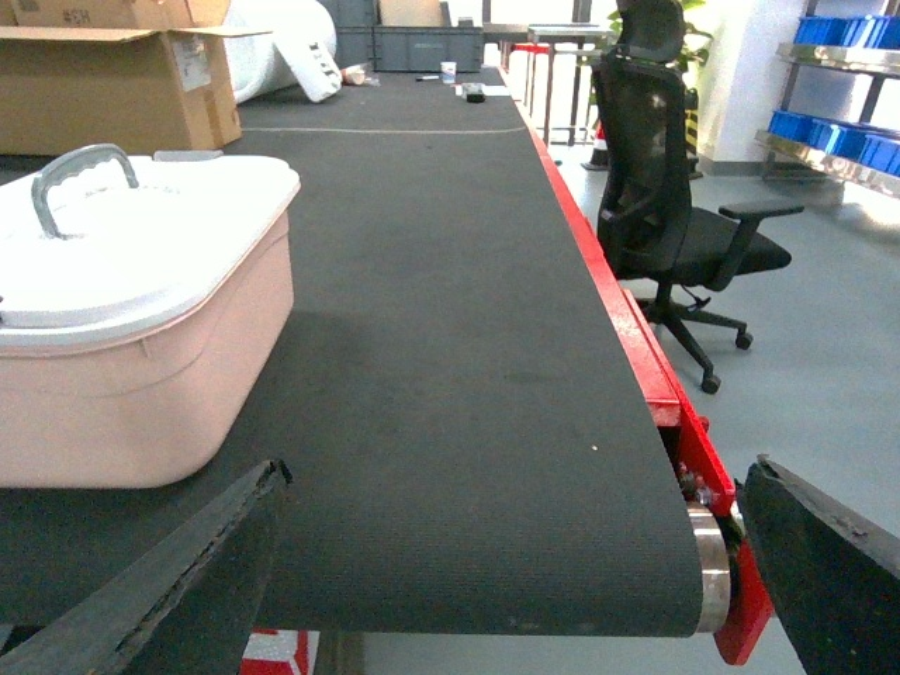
The separation between the fingertips and the grey lid handle at pixel (79, 161) measures 0.440m.
